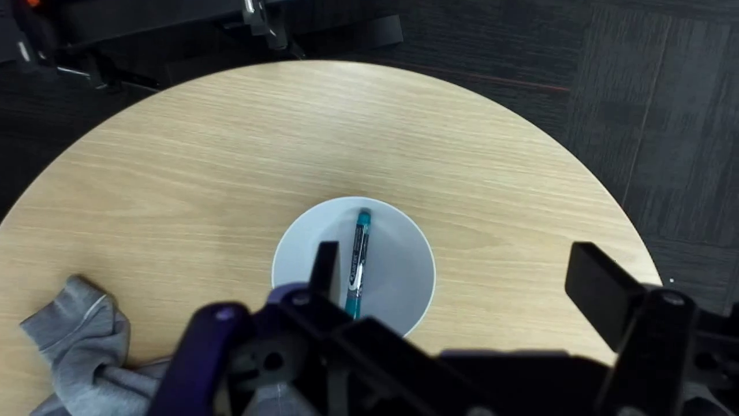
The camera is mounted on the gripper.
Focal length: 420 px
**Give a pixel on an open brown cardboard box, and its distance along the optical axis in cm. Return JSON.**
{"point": null, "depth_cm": null}

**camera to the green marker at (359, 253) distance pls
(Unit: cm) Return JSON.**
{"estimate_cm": 48.9}

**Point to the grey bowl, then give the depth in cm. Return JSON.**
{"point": [401, 266], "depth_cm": 49.7}

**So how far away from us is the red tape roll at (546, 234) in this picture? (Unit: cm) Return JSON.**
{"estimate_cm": null}

